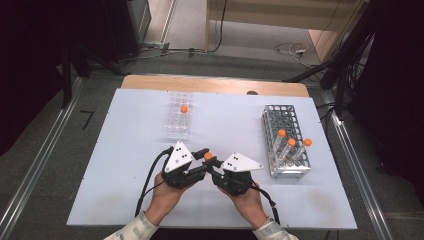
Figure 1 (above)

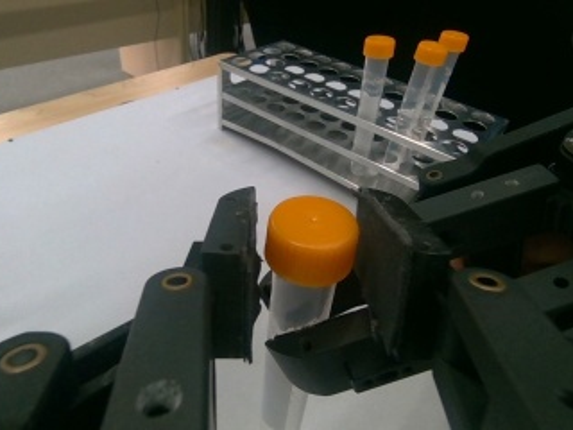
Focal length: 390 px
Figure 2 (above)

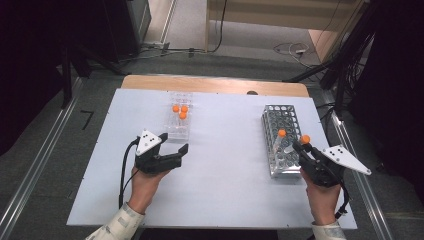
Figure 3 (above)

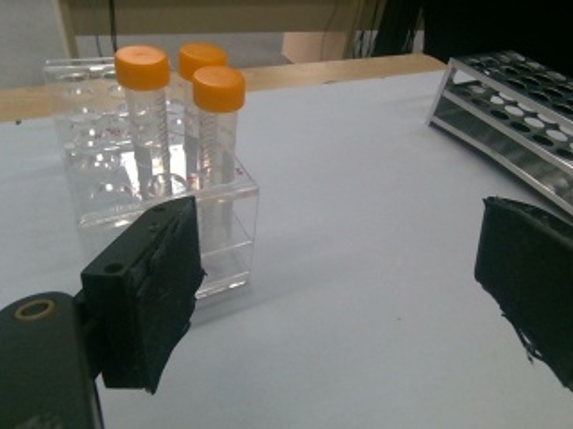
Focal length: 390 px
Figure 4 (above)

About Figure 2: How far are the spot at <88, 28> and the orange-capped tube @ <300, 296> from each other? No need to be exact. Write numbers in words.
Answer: one hundred sixty-five centimetres
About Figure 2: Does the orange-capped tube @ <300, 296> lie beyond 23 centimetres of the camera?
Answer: no
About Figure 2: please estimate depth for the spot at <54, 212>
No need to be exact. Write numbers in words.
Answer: twenty-nine centimetres
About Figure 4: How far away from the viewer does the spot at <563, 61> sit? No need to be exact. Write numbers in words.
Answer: ninety-nine centimetres
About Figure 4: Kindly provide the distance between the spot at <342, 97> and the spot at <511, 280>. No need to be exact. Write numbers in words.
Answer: thirty-eight centimetres
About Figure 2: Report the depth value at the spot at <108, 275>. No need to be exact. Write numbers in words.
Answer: twenty-five centimetres
